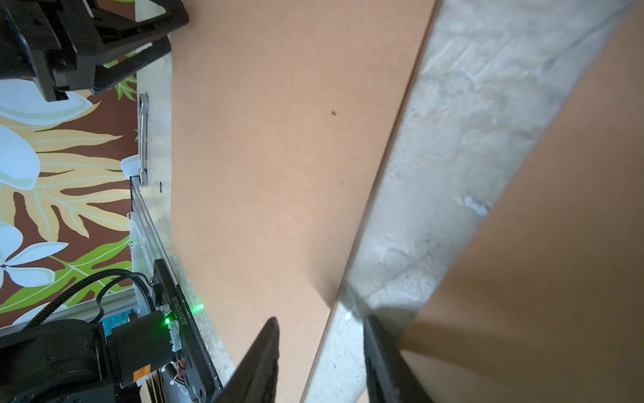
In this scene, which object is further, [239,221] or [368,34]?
[239,221]

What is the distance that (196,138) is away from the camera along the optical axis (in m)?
0.20

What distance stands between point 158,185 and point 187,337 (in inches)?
7.68

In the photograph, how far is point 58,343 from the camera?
0.22m

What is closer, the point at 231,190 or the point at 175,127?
the point at 231,190

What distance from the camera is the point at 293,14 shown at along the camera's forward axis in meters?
0.10

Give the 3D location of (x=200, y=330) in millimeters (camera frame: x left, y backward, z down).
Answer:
(142, -266, 142)

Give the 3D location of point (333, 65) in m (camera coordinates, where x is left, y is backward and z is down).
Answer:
(-0.005, -0.093, -0.052)

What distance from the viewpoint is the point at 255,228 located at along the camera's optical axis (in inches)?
5.86

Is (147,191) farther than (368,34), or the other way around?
(147,191)

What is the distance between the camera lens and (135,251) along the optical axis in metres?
0.48

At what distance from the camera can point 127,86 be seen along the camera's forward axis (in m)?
0.38

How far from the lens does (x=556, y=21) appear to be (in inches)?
2.06

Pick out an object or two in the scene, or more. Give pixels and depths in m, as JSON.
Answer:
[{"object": "wrench", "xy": [143, 136], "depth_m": 0.331}]

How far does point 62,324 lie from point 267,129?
30.4cm

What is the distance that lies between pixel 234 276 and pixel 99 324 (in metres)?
0.22

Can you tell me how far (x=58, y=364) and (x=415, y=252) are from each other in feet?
1.09

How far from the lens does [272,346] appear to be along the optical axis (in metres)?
0.08
